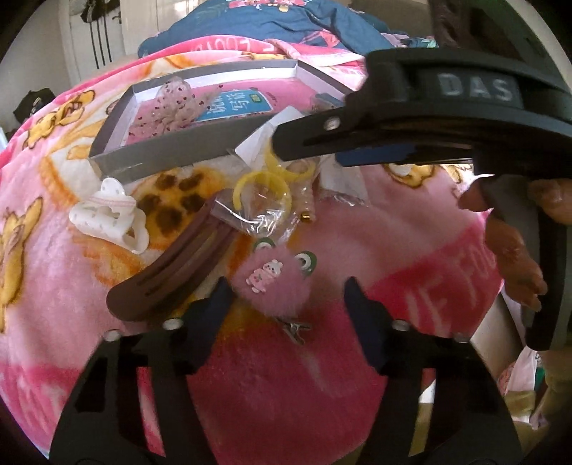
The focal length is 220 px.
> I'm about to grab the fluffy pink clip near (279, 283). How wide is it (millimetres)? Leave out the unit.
38
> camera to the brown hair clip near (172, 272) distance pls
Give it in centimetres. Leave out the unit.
11.3
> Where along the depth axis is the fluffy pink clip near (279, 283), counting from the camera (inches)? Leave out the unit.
3.9
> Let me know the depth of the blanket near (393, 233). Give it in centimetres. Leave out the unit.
15.3
